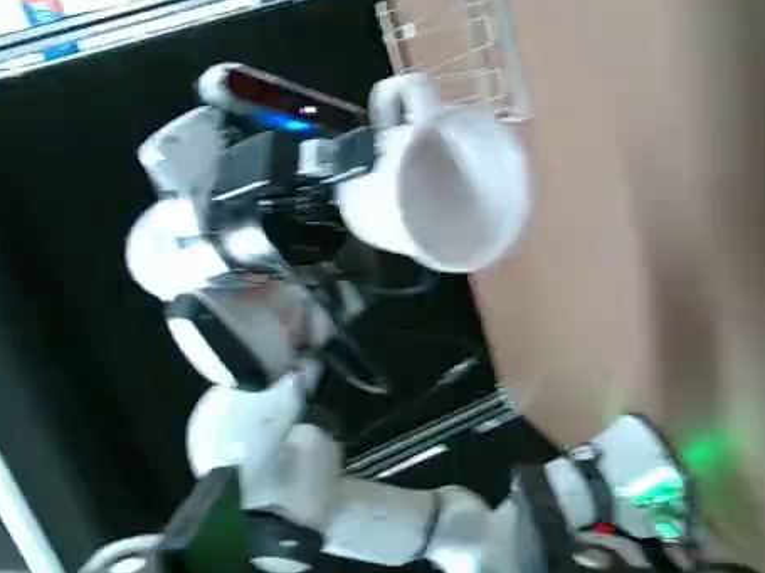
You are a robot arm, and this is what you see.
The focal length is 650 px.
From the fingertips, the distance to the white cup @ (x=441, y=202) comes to 21 cm.
